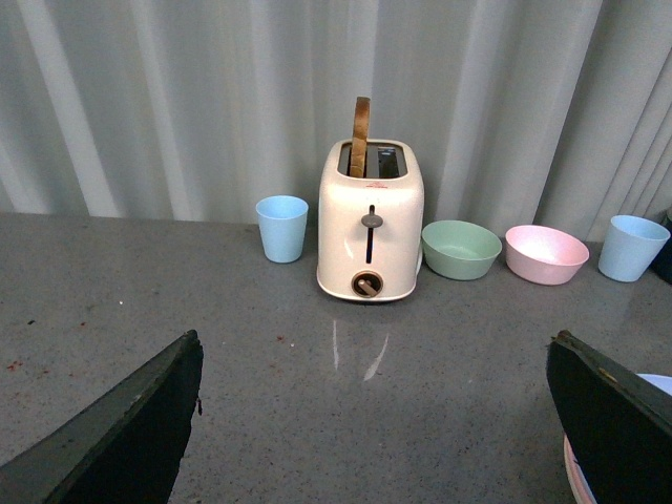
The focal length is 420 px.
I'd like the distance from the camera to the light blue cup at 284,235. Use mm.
614 mm
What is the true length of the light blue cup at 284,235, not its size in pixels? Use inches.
4.2 in
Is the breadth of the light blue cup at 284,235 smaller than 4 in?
yes
